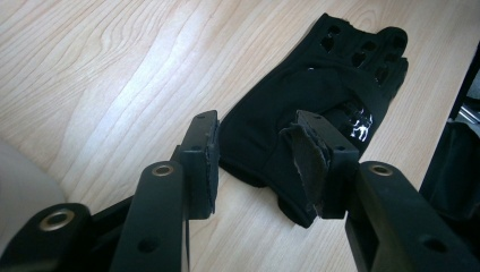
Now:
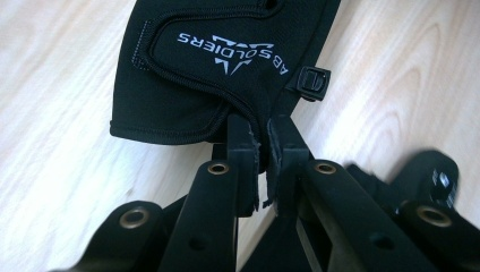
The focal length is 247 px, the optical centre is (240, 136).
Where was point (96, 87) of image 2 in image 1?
out of view
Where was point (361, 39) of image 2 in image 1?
out of view
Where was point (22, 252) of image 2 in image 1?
[137, 33]
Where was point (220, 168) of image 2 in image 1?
on the gripper
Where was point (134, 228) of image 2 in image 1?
on the gripper
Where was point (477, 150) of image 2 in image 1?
[417, 39]
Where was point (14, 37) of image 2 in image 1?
out of view
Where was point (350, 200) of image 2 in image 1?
on the gripper
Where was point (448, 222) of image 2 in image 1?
on the gripper
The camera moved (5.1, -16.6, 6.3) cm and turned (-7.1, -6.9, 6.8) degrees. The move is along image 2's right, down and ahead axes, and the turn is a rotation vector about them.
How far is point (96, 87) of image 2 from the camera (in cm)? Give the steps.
In image 1: out of view, so can't triangulate
Depth by eye ≈ 15.7 cm
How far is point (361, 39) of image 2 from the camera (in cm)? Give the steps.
In image 1: out of view, so can't triangulate
Depth by eye ≈ 17.0 cm
